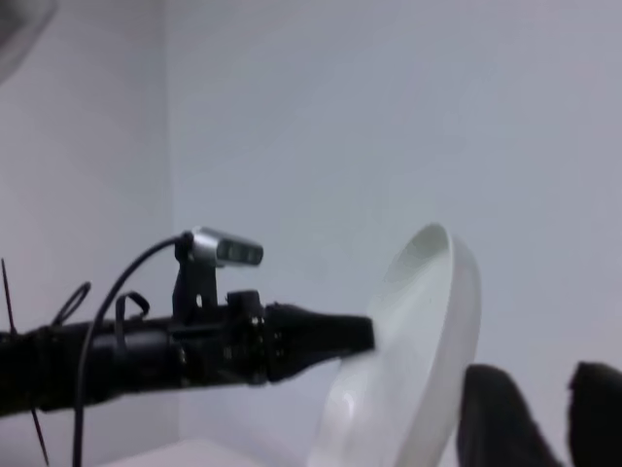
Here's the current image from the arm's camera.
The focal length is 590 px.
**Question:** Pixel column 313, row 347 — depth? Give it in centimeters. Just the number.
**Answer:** 44.2

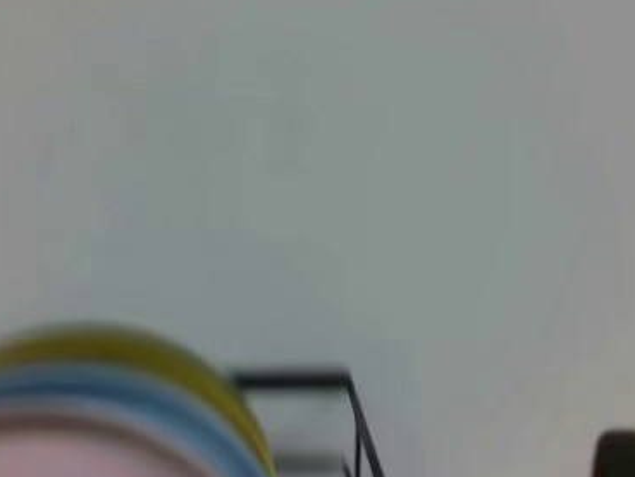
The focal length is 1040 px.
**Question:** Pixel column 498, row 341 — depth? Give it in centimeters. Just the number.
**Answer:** 55.1

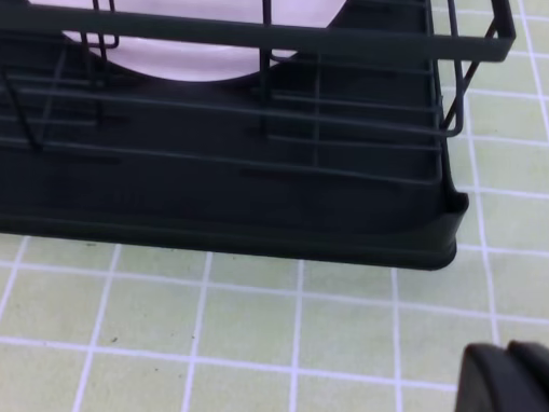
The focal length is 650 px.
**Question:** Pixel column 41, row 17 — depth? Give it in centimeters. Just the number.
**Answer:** 26.1

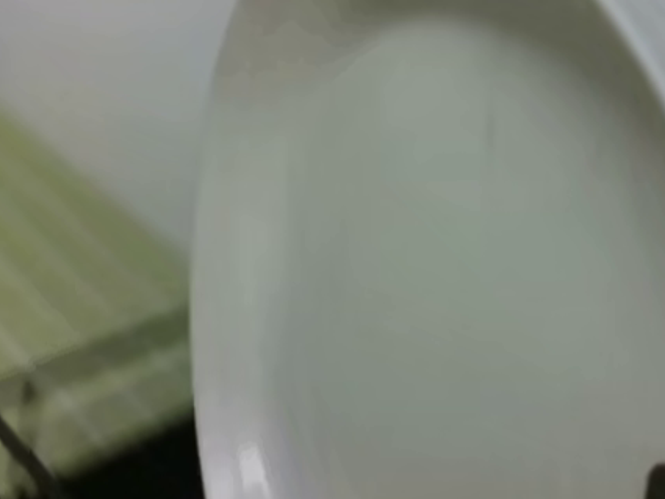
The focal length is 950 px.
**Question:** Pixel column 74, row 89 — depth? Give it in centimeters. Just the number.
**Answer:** 69.8

